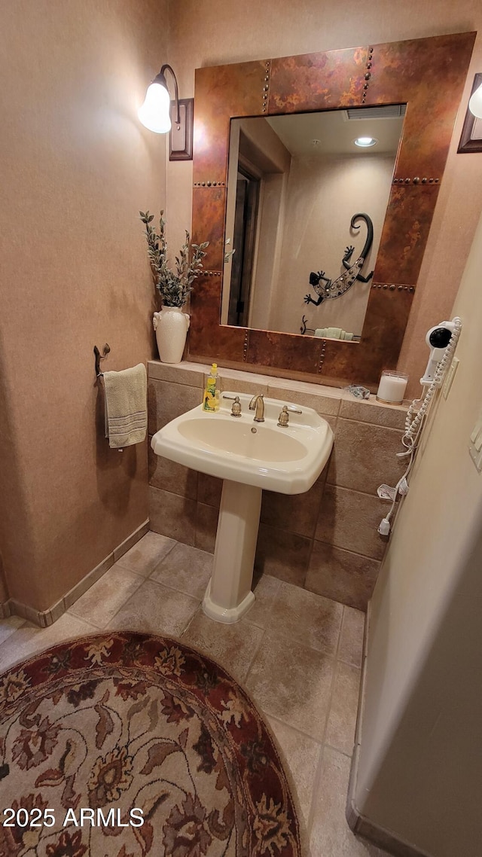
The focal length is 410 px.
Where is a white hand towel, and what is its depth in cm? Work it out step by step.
Pixel: (126, 406)
Opposite edges: (123, 446), (129, 368)
Size in the image = sqrt((129 - 123)^2 + (446 - 368)^2) = 78 px
Real size ≈ 31.5 cm
Depth = focal length * real size / size in the image = 410 * 31.5 / 78 = 165.6 cm
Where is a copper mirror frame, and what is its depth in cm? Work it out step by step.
Pixel: (405, 210)
Opposite edges: (269, 370), (379, 45)
Size in the image = sqrt((379 - 269)^2 + (370 - 45)^2) = 343 px
Real size ≈ 125.2 cm
Depth = focal length * real size / size in the image = 410 * 125.2 / 343 = 149.7 cm
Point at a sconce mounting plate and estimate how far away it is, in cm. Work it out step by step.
Pixel: (184, 131)
Opposite edges: (179, 160), (184, 99)
Size in the image = sqrt((184 - 179)^2 + (160 - 99)^2) = 61 px
Real size ≈ 25.0 cm
Depth = focal length * real size / size in the image = 410 * 25.0 / 61 = 168.0 cm
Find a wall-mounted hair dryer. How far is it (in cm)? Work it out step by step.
Pixel: (437, 349)
Opposite edges: (426, 385), (444, 321)
Size in the image = sqrt((444 - 426)^2 + (385 - 321)^2) = 66 px
Real size ≈ 21.5 cm
Depth = focal length * real size / size in the image = 410 * 21.5 / 66 = 133.6 cm
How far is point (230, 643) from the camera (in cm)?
164.1
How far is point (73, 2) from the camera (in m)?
1.258
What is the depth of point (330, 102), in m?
1.462
